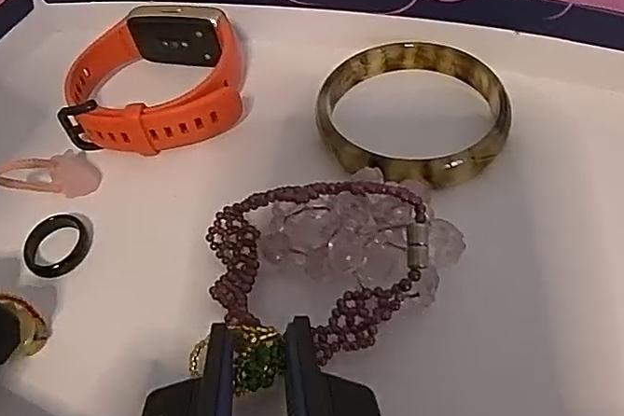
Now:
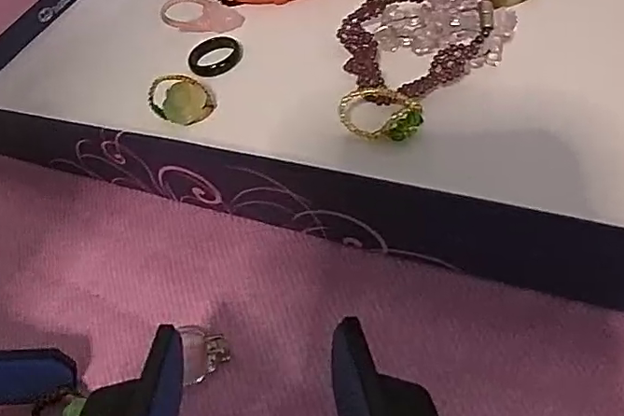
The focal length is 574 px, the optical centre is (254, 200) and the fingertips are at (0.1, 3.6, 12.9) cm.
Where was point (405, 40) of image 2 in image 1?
[299, 259]
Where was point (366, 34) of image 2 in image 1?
[248, 232]
